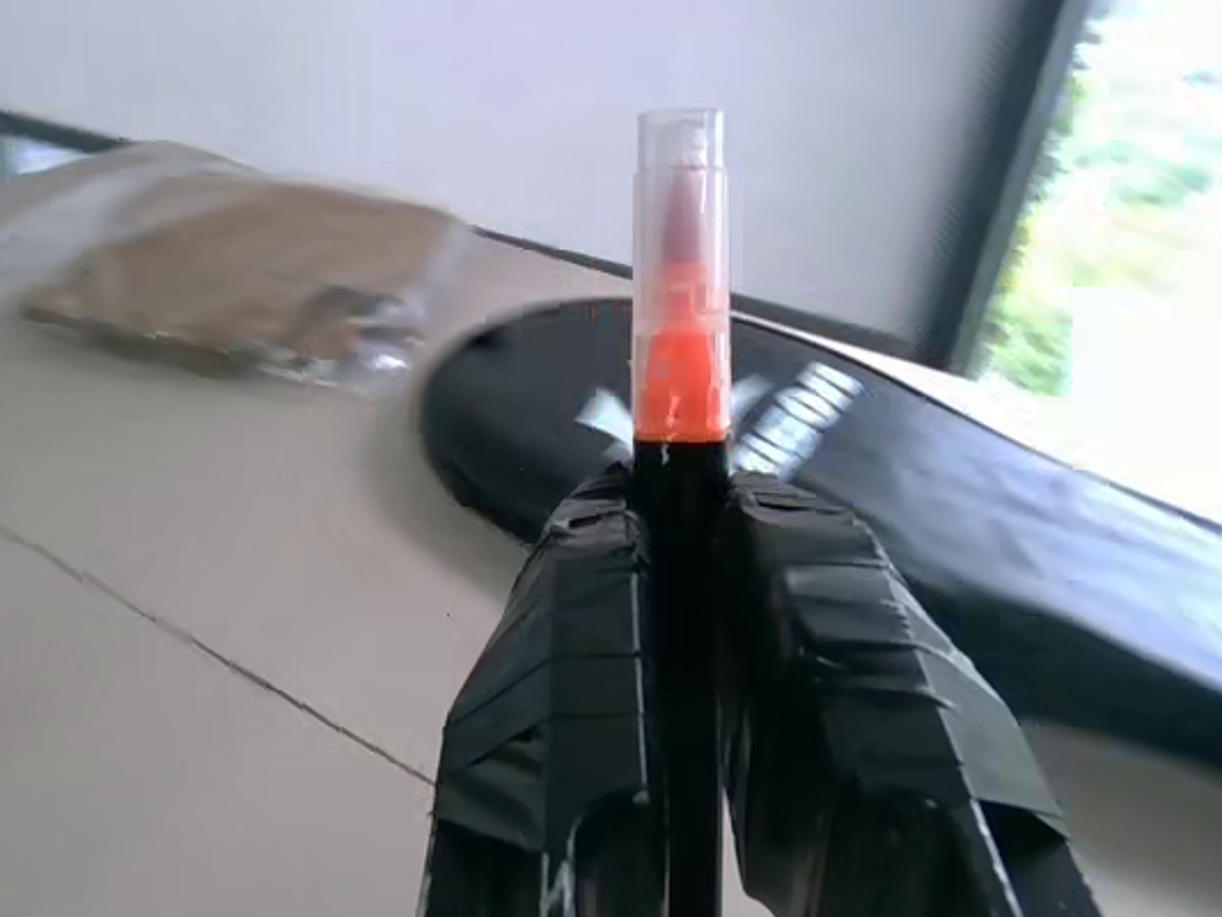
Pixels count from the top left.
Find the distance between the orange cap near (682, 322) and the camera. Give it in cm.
9.4 centimeters, roughly.
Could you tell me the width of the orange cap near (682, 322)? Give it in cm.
I'd say 1.0 centimeters.
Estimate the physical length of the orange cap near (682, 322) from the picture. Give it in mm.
36 millimeters.
